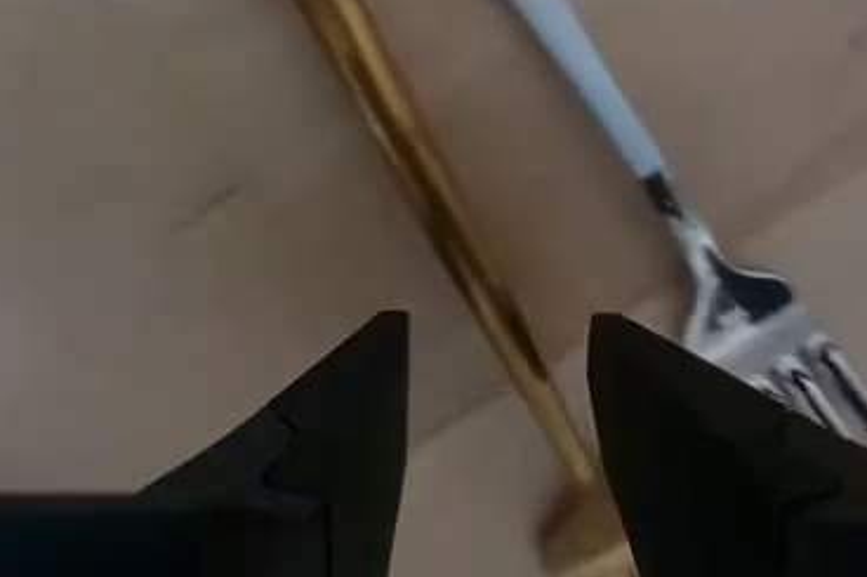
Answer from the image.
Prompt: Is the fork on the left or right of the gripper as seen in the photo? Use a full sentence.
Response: Aligning the TCP with the fork requires a shift to the right.

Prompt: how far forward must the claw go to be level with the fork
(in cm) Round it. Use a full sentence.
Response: In the pointing direction, the distance still to close between the jaws and the fork is 2 cm.

